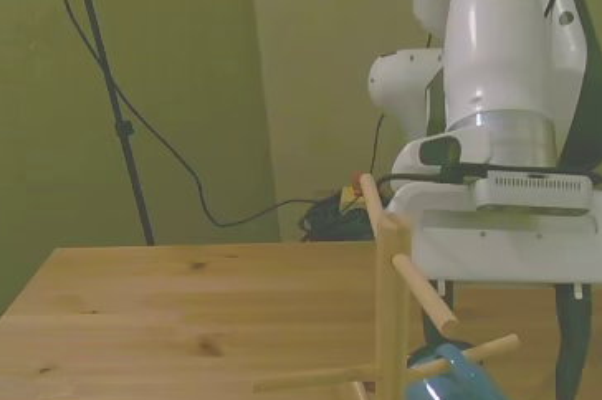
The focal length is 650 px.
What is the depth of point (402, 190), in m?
0.485
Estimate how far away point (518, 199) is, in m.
0.500
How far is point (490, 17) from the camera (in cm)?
50.7
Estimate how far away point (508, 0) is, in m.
0.509
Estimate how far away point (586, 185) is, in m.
0.527
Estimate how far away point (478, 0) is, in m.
0.515
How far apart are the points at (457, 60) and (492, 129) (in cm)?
7.3
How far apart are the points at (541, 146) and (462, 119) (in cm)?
6.4
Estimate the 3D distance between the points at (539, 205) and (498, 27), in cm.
14.2
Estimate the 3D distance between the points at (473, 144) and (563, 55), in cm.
21.0
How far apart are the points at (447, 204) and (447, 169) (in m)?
0.027
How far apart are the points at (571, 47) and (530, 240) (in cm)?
23.5
